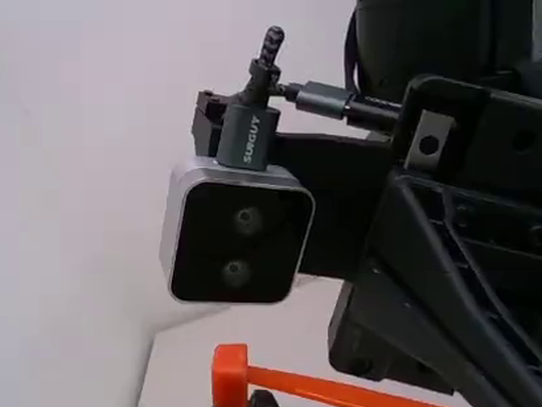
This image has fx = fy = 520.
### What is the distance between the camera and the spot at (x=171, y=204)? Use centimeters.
15.8 cm

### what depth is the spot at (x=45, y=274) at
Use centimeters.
74.3 cm

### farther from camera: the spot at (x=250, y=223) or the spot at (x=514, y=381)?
the spot at (x=250, y=223)

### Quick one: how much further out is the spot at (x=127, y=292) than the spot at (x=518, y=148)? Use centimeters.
83.2 cm

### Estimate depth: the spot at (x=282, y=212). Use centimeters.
15.8 cm

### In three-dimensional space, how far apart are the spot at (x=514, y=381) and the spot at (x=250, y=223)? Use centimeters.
8.3 cm

